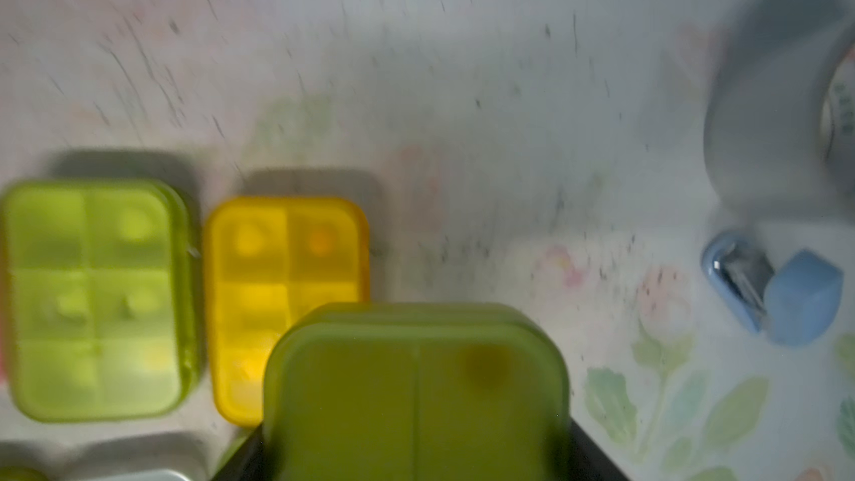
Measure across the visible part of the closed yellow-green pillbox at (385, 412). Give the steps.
Real size ≈ 6.6 cm
Endpoints: (263, 412), (569, 412)
Size in the image = 569 − 263 = 306 px
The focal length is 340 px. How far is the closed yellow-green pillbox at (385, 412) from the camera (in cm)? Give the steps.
Distance = focal length × real size ÷ size in the image = 340 × 6.6 ÷ 306 = 7.3 cm
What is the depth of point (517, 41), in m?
0.176
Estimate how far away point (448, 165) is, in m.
0.177
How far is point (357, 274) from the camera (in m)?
0.154
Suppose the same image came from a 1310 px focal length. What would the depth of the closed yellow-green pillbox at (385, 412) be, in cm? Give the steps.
Distance = focal length × real size ÷ size in the image = 1310 × 6.6 ÷ 306 = 28.3 cm
